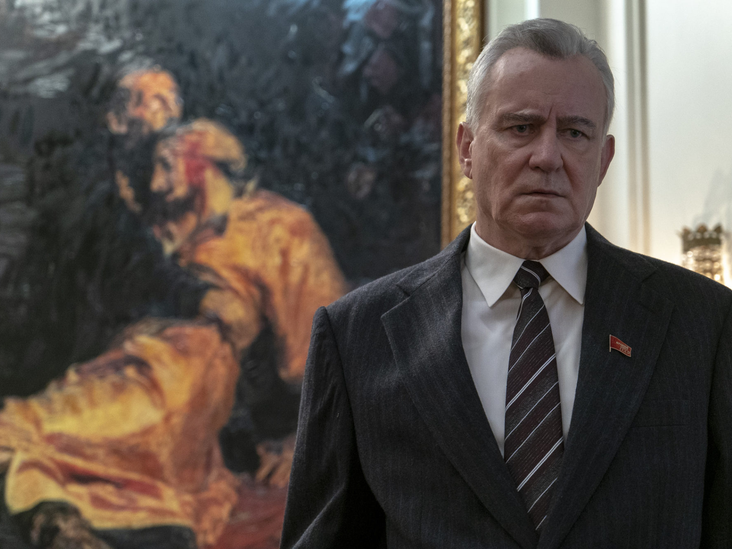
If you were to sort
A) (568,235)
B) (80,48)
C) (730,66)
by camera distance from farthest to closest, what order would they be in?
(80,48) → (730,66) → (568,235)

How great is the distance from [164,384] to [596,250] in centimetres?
347

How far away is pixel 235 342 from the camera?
4.85 meters

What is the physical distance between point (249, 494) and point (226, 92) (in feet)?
8.78

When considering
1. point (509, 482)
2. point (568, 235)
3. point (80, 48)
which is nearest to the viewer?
point (509, 482)

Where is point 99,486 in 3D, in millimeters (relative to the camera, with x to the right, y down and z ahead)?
(-1641, 1306, 4578)

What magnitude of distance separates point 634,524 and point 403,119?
4081 millimetres

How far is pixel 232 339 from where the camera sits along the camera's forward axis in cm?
484

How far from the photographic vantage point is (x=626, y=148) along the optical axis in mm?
4723

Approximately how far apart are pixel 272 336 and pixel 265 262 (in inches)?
19.7

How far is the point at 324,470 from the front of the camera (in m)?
1.82

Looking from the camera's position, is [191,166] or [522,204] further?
[191,166]

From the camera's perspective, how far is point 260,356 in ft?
16.0

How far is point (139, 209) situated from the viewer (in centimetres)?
486

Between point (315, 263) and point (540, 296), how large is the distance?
3322 mm

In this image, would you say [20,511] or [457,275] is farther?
[20,511]

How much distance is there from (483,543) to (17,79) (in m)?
4.51

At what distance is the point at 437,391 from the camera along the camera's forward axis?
5.61ft

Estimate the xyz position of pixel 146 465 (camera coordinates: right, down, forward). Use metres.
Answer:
(-1.37, 1.19, 4.63)

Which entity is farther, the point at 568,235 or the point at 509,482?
the point at 568,235

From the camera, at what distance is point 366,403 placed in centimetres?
178

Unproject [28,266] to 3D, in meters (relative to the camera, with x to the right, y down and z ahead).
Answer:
(-2.13, -0.05, 4.68)

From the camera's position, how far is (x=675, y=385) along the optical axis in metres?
1.65
